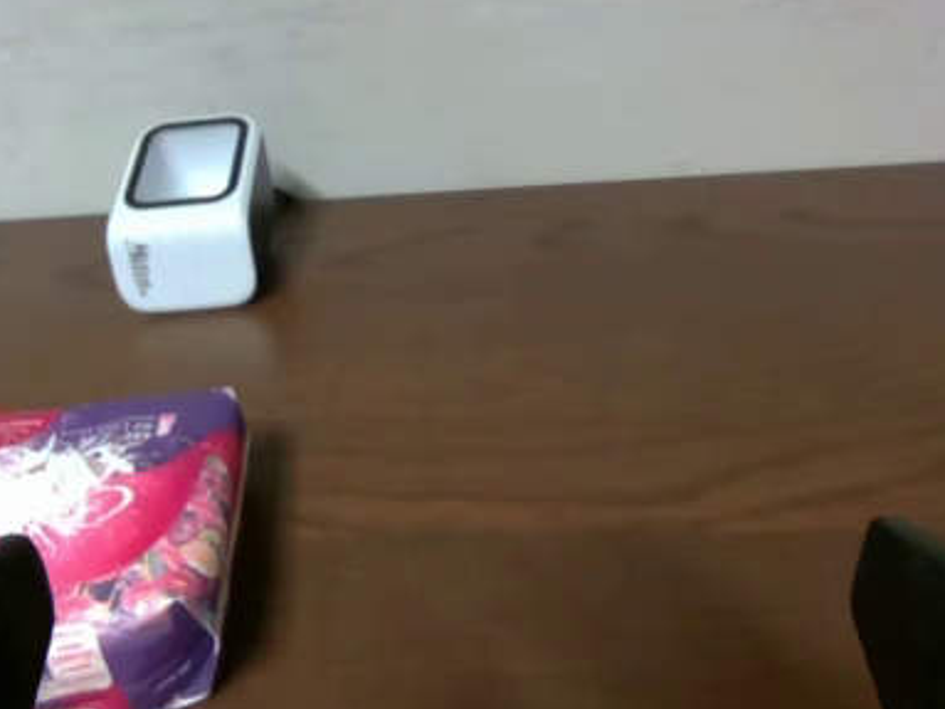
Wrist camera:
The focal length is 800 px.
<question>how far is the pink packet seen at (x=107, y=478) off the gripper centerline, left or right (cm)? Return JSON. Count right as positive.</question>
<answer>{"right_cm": -11.5}</answer>
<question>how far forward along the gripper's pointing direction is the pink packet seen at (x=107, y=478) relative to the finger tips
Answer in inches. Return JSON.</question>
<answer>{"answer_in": 6.1}</answer>
